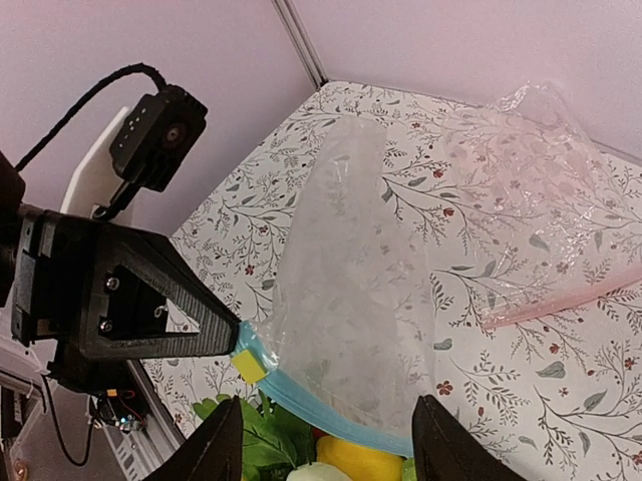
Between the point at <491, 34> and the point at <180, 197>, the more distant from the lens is the point at <180, 197>.
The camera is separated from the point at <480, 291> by 37 cm.
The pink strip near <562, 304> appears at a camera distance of 32 cm.
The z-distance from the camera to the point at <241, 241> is 56 cm.
